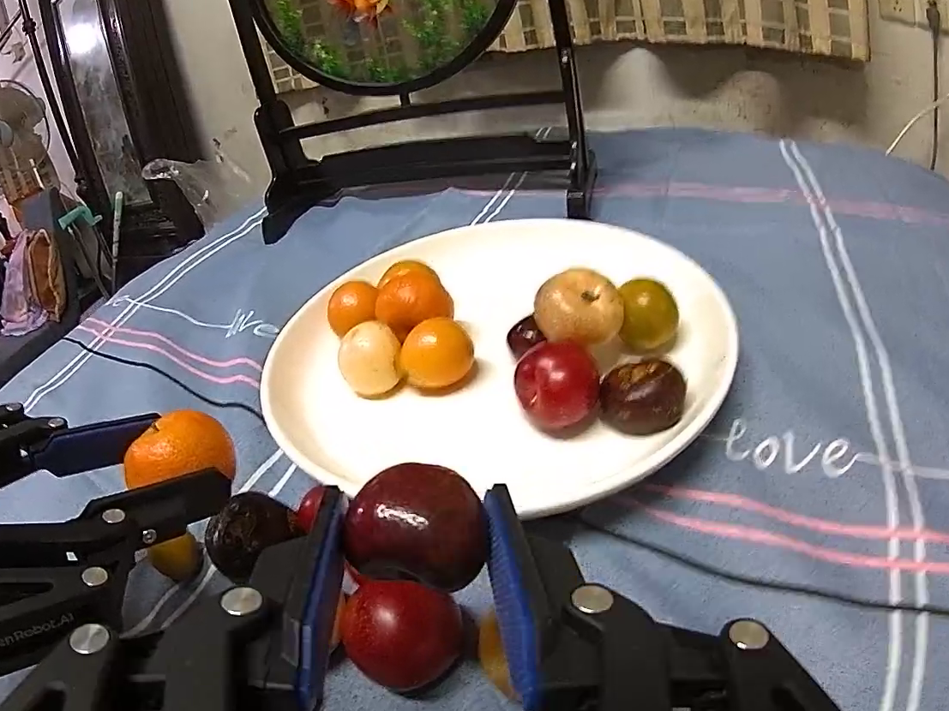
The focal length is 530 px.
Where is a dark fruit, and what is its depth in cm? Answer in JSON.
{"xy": [247, 533], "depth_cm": 21.4}
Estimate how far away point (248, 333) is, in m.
0.367
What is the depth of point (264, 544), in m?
0.211
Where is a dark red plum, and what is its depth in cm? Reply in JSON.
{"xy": [414, 523], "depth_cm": 10.2}
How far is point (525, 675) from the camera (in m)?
0.065
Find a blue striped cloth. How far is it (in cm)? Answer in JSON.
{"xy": [855, 408], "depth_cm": 19.2}
